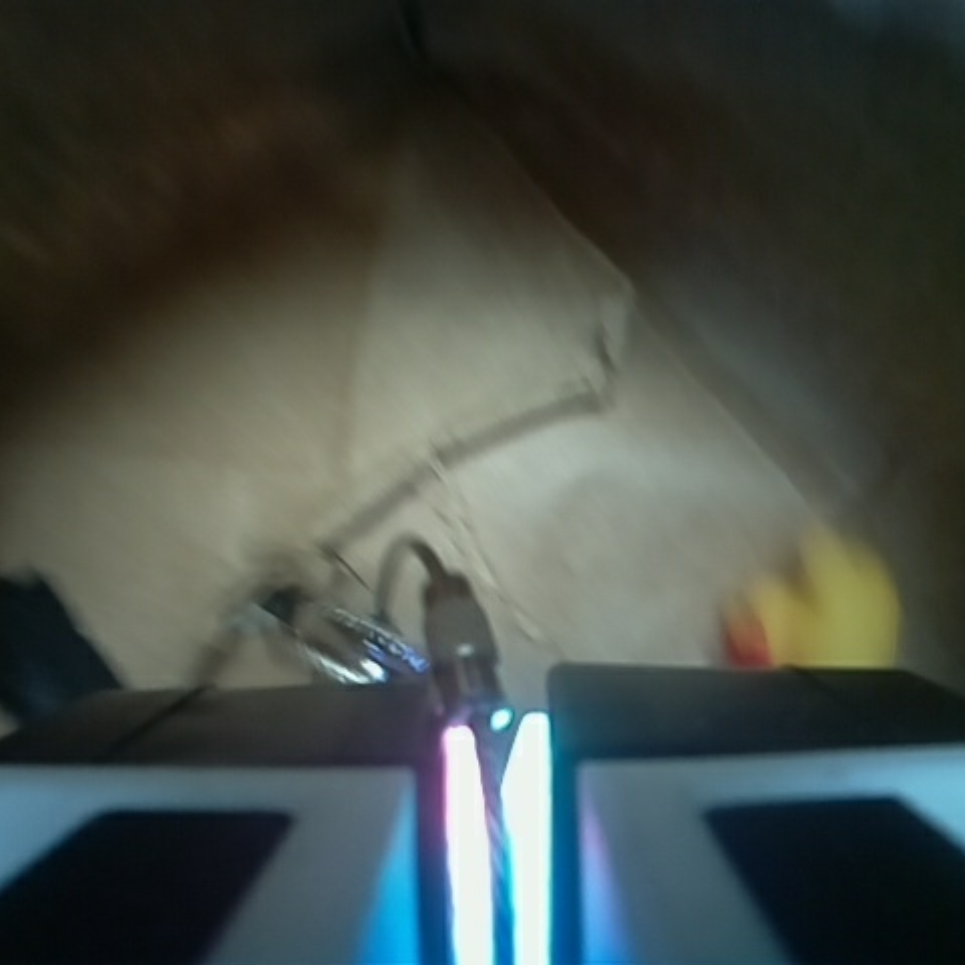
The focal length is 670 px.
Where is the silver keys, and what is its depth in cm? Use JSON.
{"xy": [389, 630], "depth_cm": 15.3}
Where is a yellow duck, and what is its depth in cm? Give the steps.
Pixel: (827, 602)
Edge pixels: (732, 598), (899, 598)
Apparent size = 899 − 732 = 167 px
True size ≈ 4.1 cm
Distance = focal length × true size ÷ apparent size = 670 × 4.1 ÷ 167 = 16.4 cm
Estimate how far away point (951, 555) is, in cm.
14.4
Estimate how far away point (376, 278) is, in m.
0.164
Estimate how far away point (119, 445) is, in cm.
15.6
